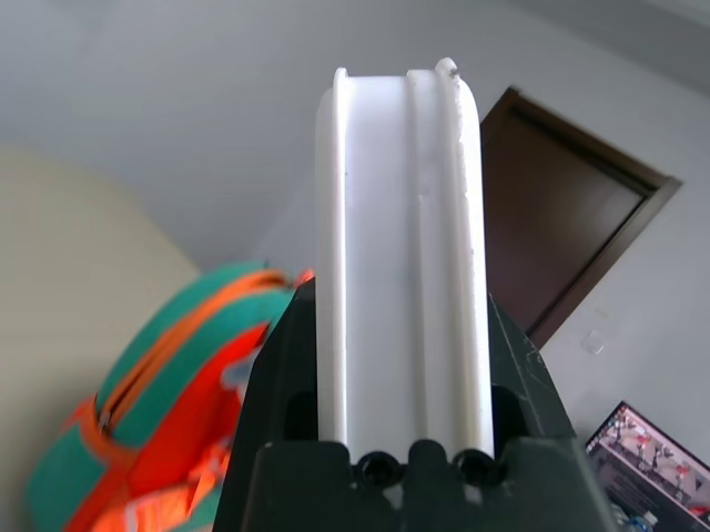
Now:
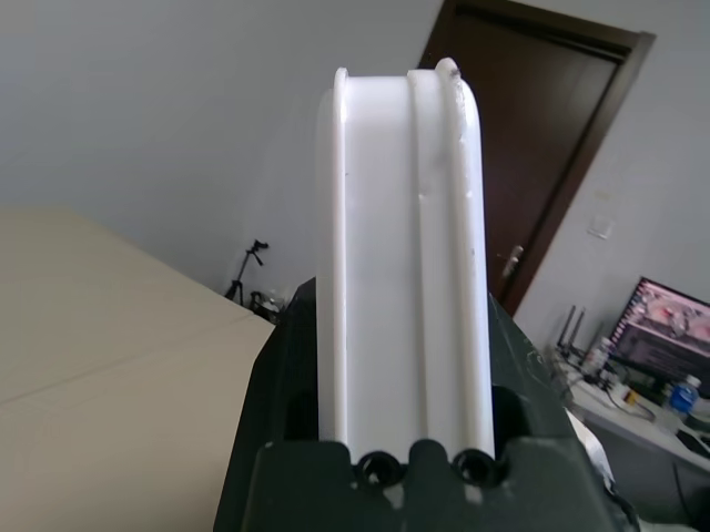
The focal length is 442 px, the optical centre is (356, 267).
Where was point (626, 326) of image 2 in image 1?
[596, 445]
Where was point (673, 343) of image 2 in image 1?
[640, 475]
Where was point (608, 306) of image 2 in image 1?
[585, 421]
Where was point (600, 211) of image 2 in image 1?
[597, 327]
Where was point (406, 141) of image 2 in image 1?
moved
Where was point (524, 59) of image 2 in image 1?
[559, 169]
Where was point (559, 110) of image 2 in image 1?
[580, 223]
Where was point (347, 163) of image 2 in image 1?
moved
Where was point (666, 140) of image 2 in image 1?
[672, 278]
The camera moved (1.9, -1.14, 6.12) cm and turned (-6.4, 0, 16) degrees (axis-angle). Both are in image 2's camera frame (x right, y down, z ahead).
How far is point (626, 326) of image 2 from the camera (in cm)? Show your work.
Match in image 1: (596, 445)
Lens distortion: small
With the camera's turn undone = (596, 445) rotated by (6.4, 0, -16) degrees = (621, 321)
Shift in x = 621 - 626 = -5 px, too small to triangulate
Depth by eye: about 214.3 cm
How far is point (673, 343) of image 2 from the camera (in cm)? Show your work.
Match in image 1: (640, 475)
Lens distortion: small
With the camera's turn undone = (640, 475) rotated by (6.4, 0, -16) degrees = (668, 336)
Shift in y = 336 - 343 = -7 px, too small to triangulate
Depth by eye: about 211.0 cm
